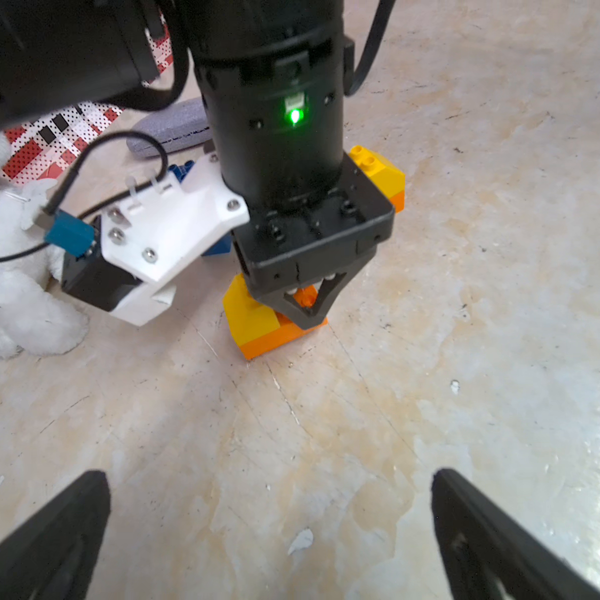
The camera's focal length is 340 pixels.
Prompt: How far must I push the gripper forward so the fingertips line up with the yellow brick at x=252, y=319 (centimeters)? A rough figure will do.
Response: Roughly 13 cm ahead of the tips.

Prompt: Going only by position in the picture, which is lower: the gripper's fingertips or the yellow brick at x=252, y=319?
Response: The gripper's fingertips are lower in the picture.

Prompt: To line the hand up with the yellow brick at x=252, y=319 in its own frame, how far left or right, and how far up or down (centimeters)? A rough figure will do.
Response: The gripper should go 1 cm to the left and 3 cm down.

